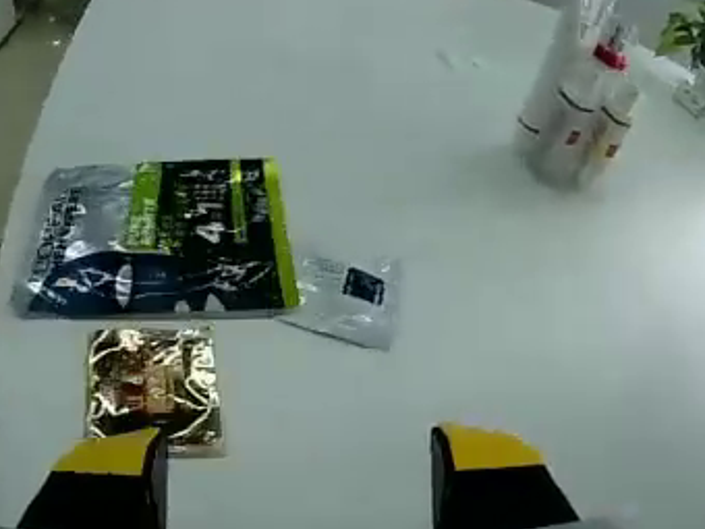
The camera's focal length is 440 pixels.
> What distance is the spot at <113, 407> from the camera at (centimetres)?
16.9 centimetres.
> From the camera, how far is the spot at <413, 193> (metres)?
0.312 metres.
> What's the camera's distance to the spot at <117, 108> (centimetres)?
30.1 centimetres.
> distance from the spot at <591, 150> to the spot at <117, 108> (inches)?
16.2 inches.
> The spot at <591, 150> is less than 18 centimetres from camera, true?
Nope.
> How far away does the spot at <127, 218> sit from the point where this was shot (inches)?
9.2 inches.
